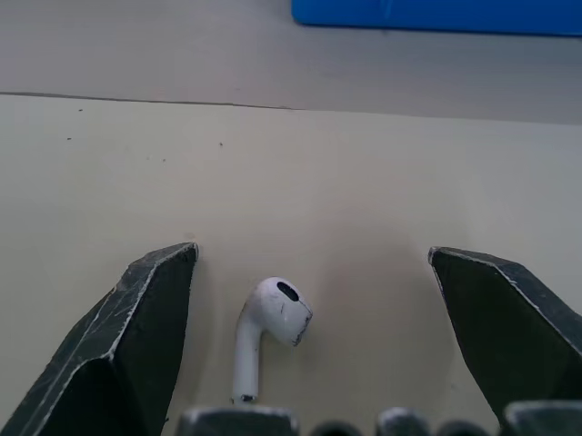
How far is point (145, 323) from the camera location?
0.217 feet

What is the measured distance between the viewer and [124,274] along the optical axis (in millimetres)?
72

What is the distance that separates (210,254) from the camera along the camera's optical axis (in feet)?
0.342

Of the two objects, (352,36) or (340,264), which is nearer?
(340,264)

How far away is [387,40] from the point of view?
0.179m

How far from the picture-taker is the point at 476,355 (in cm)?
8.0

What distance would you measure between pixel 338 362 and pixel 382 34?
164mm

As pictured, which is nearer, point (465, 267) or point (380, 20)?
point (465, 267)

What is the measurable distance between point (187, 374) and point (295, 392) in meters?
0.028

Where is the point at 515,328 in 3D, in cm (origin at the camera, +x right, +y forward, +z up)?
(4.3, 6.8, -2.1)

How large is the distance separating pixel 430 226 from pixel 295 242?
0.140ft

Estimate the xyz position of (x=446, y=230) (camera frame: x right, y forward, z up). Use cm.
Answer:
(4.8, 11.0, -0.3)

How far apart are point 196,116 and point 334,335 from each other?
93 mm

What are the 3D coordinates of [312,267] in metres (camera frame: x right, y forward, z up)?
(0.006, 0.103, -0.014)

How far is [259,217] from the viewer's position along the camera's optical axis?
0.111 metres

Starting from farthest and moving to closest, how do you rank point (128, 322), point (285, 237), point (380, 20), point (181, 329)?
point (380, 20) > point (285, 237) > point (181, 329) > point (128, 322)

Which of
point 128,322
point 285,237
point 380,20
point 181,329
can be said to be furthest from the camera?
point 380,20

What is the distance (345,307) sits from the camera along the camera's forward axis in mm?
98

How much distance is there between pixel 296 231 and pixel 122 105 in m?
0.085

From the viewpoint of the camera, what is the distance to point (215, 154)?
4.83 inches

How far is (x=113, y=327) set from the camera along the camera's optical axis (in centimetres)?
6.1

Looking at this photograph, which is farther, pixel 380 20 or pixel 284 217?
pixel 380 20

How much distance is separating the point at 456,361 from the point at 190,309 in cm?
7.3
